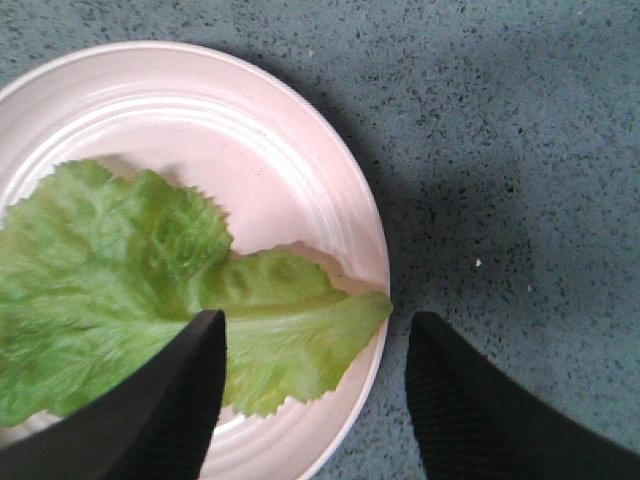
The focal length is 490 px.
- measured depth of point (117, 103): 22 centimeters
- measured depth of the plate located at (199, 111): 22 centimeters
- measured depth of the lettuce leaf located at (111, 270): 21 centimeters
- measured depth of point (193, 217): 22 centimeters
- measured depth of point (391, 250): 22 centimeters
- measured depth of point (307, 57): 23 centimeters
